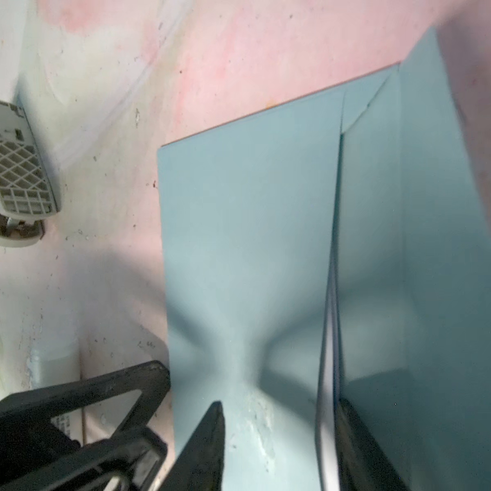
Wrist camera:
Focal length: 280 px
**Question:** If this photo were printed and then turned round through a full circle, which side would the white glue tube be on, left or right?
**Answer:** Left

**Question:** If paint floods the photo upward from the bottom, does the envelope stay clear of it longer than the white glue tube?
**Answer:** Yes

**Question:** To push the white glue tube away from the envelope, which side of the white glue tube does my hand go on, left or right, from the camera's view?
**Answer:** Right

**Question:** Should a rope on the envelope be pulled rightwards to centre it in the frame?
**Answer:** No

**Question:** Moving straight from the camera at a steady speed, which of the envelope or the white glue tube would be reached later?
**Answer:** The white glue tube

